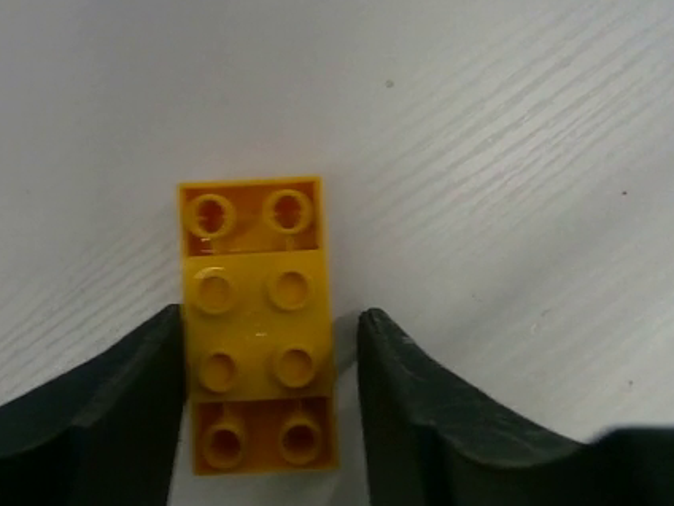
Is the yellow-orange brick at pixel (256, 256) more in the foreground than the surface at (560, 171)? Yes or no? Yes
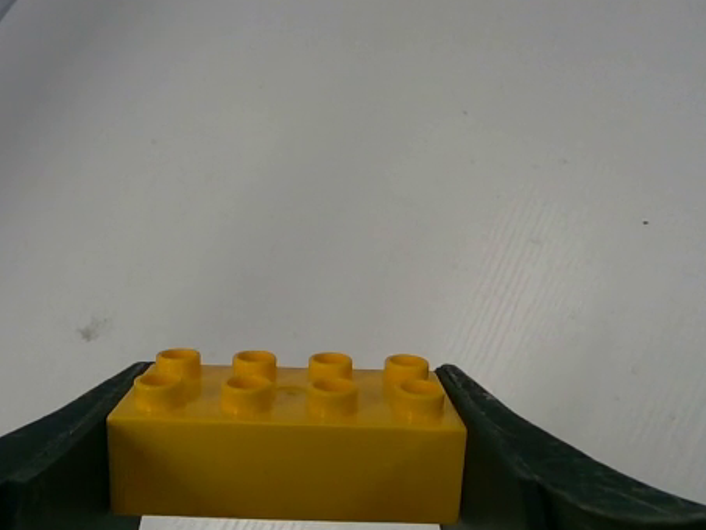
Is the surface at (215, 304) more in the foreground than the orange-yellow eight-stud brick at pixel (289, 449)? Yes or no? No
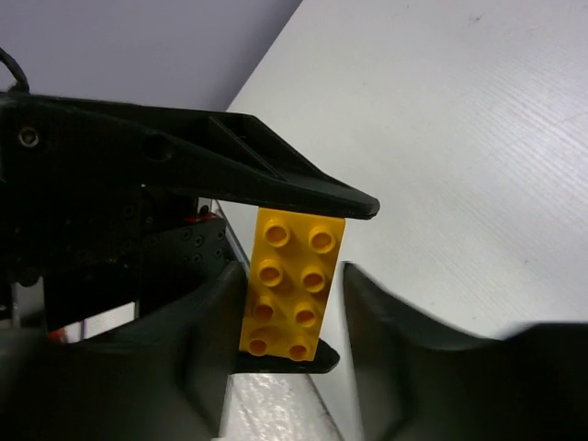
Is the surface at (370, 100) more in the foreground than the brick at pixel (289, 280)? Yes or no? No
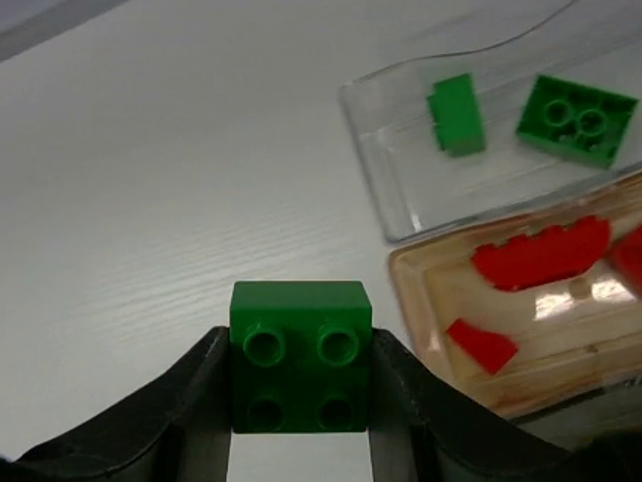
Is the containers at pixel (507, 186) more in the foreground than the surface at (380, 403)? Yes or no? No
